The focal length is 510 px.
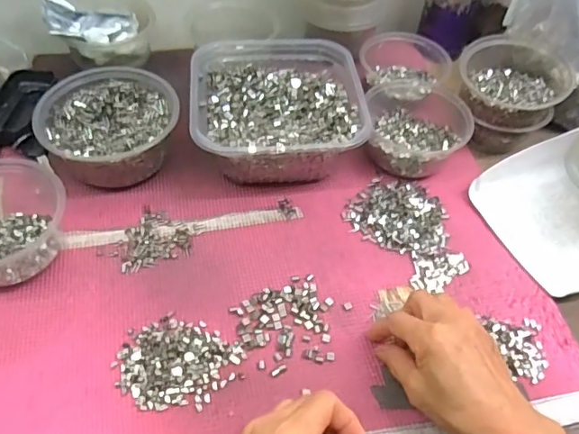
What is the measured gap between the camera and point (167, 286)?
456mm

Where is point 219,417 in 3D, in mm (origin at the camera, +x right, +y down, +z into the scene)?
(-53, 151, 386)

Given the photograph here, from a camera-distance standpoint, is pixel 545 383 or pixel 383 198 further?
pixel 383 198

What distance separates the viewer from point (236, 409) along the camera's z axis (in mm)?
391

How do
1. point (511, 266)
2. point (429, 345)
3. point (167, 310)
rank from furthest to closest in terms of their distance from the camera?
point (511, 266) > point (167, 310) > point (429, 345)

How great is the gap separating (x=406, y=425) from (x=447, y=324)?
93mm

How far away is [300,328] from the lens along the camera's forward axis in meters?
0.433

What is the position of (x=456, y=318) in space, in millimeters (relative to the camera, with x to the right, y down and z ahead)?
(119, 72, 363)

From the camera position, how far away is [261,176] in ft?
1.682

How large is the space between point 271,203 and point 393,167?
13.6cm

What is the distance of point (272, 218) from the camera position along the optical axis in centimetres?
50.9

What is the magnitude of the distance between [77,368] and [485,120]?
0.467 m

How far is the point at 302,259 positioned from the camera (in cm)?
47.8

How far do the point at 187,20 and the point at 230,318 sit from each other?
0.378 m

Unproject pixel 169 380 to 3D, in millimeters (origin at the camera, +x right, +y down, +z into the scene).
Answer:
(-93, 127, 396)

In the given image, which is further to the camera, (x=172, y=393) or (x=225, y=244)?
(x=225, y=244)

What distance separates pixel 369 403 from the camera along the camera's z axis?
39.9 cm

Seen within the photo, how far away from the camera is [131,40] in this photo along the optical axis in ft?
1.969

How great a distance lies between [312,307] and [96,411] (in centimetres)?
18.9

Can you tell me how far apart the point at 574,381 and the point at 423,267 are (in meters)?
0.150

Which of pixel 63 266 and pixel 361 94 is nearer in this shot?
pixel 63 266

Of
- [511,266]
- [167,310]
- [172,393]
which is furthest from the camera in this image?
[511,266]

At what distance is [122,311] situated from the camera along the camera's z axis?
0.438 m
